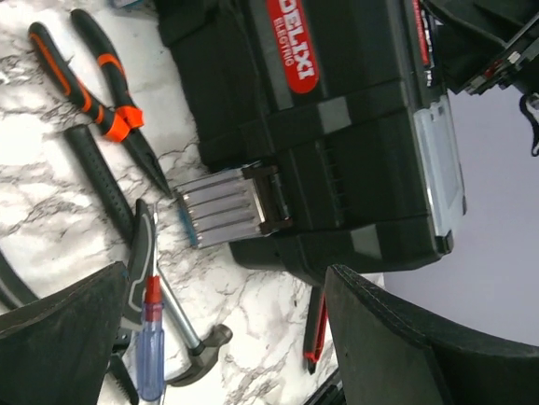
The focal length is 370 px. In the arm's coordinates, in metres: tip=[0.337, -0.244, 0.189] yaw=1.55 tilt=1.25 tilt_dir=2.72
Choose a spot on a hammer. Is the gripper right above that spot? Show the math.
Hammer: pixel (189, 341)
Where the gripper would land: (49, 284)
Offset right in the picture ≈ 0.125 m
Offset up in the picture ≈ -0.047 m
Picture right, in the arm's axes = (cos(yaw), sin(yaw)) = (cos(1.55), sin(1.55)) = (0.021, 1.000)
Picture up, in the arm's axes = (-sin(yaw), cos(yaw)) = (-1.000, 0.021)
Move = offset right × picture right + offset up × picture up = 0.125 × (0.021, 1.000) + (-0.047) × (-1.000, 0.021) = (0.050, 0.124) m
Goal = tip + move = (0.337, -0.244) + (0.050, 0.124) = (0.387, -0.120) m
Length of the move = √(0.050² + 0.124²) = 0.134 m
Lined up (within 0.02 m)? 0.134 ≥ 0.02, so no
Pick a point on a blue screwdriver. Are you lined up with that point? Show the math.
Blue screwdriver: pixel (149, 346)
Where the gripper would land: (49, 284)
Offset right in the picture ≈ 0.077 m
Offset up in the picture ≈ -0.047 m
Picture right, in the arm's axes = (cos(yaw), sin(yaw)) = (cos(1.55), sin(1.55)) = (0.021, 1.000)
Picture up, in the arm's axes = (-sin(yaw), cos(yaw)) = (-1.000, 0.021)
Move = offset right × picture right + offset up × picture up = 0.077 × (0.021, 1.000) + (-0.047) × (-1.000, 0.021) = (0.049, 0.076) m
Goal = tip + move = (0.337, -0.244) + (0.049, 0.076) = (0.386, -0.168) m
Length of the move = √(0.049² + 0.076²) = 0.090 m
Lined up (within 0.02 m)? 0.090 ≥ 0.02, so no
